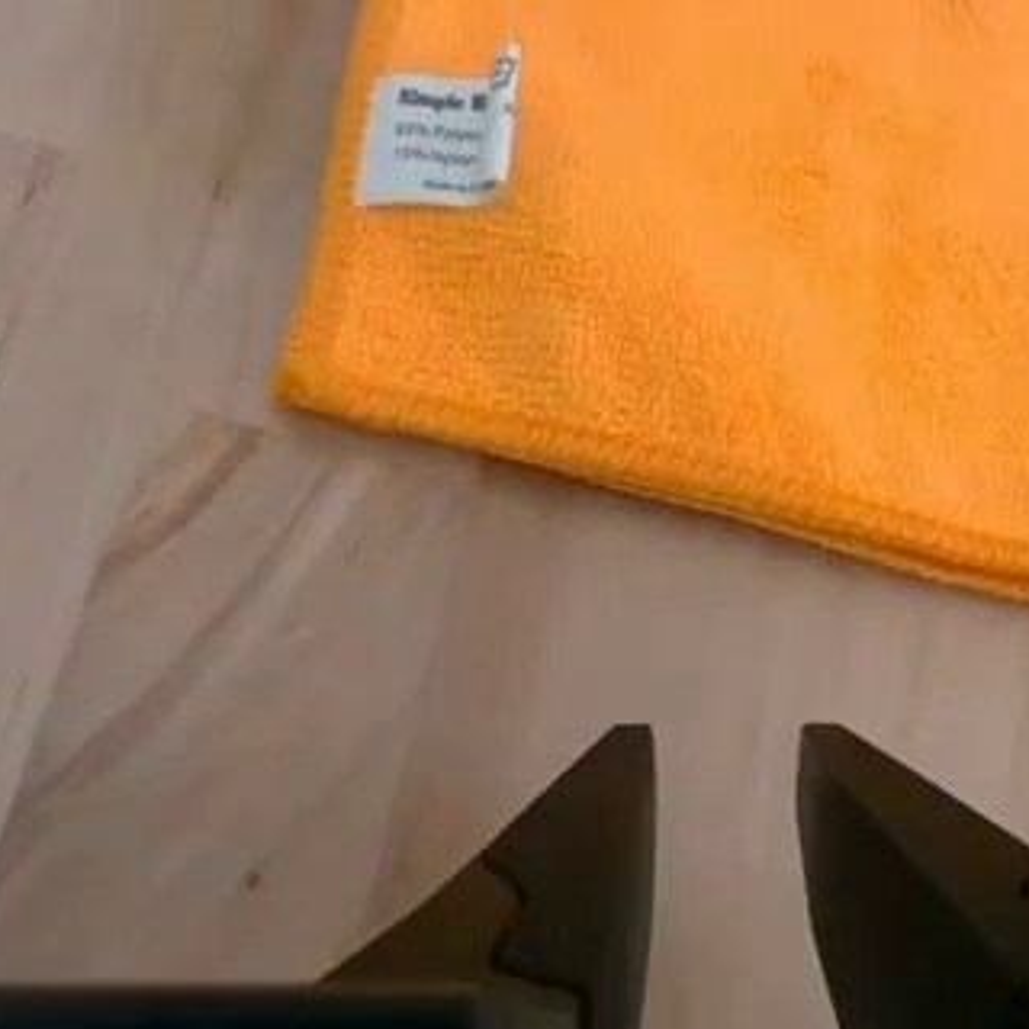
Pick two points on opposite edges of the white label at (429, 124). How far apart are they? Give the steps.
Physical size ≈ 2.2 cm
Edge pixels: (366, 123), (511, 127)
Size in pixels = √((511 − 366)² + (127 − 123)²) = 145 px
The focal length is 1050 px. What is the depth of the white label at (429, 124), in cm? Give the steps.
Depth = focal length × physical size ÷ size in pixels = 1050 × 2.2 ÷ 145 = 15.9 cm
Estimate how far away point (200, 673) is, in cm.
13.9
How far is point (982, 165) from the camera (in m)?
0.186
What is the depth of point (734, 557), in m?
0.163
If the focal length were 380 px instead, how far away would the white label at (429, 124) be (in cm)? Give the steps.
Depth = focal length × physical size ÷ size in pixels = 380 × 2.2 ÷ 145 = 5.8 cm
